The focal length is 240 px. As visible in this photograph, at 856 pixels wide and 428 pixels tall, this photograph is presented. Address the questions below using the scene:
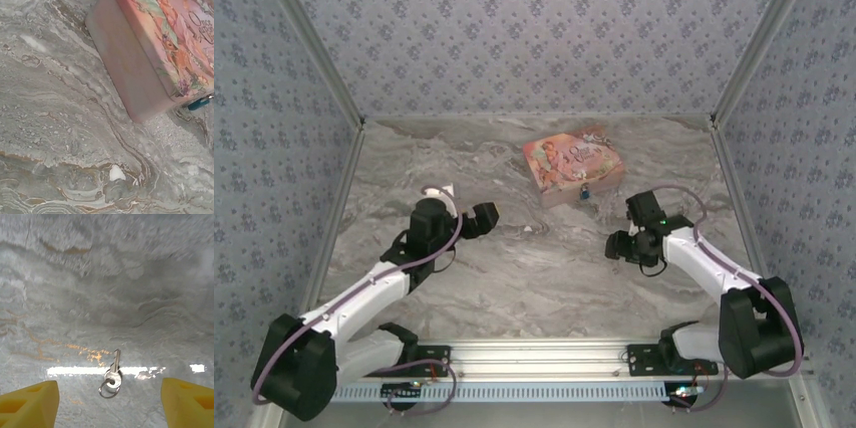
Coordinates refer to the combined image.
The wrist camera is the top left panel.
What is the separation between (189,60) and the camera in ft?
0.969

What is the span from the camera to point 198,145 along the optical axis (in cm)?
37.4

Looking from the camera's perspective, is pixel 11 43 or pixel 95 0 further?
pixel 95 0

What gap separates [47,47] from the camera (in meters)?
0.293

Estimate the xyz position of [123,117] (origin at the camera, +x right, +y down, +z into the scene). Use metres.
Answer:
(0.021, 0.013, 0.313)

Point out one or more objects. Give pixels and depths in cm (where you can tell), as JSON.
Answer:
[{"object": "pink box", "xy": [177, 36], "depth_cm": 30.2}, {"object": "tiny blue padlock", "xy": [201, 101]}]

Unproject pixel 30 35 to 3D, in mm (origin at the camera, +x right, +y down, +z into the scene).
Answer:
(-92, -86, 286)

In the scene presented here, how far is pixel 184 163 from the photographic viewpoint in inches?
13.44

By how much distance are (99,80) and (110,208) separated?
0.154 metres

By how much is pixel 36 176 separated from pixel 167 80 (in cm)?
16.5

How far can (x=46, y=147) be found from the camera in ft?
0.791

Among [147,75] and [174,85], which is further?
[147,75]

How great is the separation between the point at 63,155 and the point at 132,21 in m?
0.170

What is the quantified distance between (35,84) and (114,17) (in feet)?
0.424

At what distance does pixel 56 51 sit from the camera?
0.976 feet

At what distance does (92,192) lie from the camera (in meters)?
0.248

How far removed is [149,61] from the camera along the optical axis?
273 mm

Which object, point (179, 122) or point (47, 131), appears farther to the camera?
point (179, 122)
